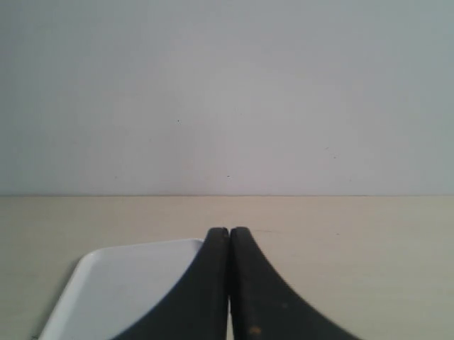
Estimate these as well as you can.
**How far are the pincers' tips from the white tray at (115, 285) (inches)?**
16.4 inches

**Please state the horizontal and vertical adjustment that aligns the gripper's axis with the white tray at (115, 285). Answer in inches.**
left by 5.8 inches, then down by 10.2 inches

